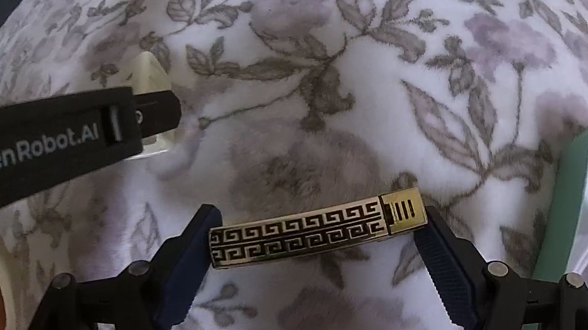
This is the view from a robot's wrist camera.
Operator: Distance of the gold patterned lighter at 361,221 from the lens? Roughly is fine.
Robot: 0.10 meters.
